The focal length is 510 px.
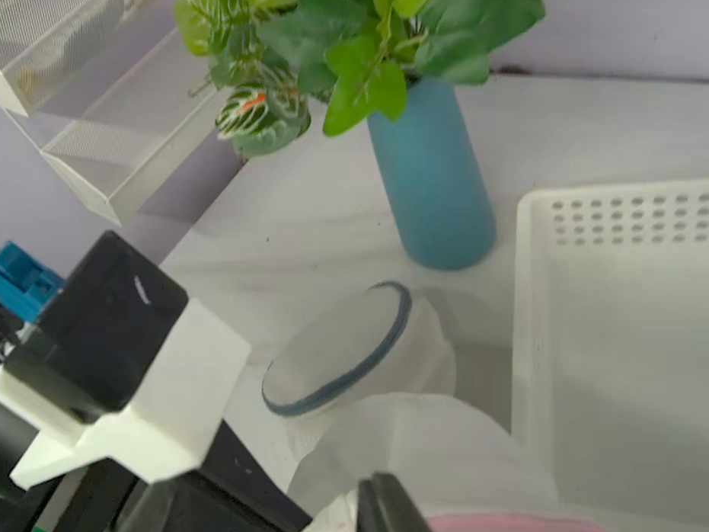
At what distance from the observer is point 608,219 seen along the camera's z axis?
494 millimetres

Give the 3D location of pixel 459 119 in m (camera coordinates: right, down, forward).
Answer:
(0.090, -0.124, 0.471)

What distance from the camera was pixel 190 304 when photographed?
0.385ft

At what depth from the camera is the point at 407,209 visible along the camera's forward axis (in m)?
0.52

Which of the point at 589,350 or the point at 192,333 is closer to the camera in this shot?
the point at 192,333

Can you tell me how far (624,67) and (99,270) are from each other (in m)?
0.69

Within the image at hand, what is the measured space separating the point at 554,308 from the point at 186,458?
457mm

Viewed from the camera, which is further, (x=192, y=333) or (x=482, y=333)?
(x=482, y=333)

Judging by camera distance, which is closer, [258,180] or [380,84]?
[380,84]

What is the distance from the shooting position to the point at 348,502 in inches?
7.30

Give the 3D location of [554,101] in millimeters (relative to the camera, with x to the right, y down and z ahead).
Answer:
(242, -194, 674)

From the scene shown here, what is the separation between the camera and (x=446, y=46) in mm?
304

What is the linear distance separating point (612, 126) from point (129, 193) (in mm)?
562

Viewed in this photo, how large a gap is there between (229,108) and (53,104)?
342mm

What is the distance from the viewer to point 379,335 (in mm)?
439

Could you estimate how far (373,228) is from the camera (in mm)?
652

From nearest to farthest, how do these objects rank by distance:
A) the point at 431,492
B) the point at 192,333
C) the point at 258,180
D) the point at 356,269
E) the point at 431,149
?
1. the point at 192,333
2. the point at 431,492
3. the point at 431,149
4. the point at 356,269
5. the point at 258,180

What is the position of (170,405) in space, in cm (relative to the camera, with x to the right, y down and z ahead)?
(-3.9, 2.7, 10.6)

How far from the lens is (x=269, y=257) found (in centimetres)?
68.4

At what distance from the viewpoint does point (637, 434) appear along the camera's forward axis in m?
0.44

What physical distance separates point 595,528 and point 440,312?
36.3 cm

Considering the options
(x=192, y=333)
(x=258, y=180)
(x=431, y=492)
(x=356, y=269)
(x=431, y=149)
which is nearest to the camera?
(x=192, y=333)

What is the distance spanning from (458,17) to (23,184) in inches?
22.84
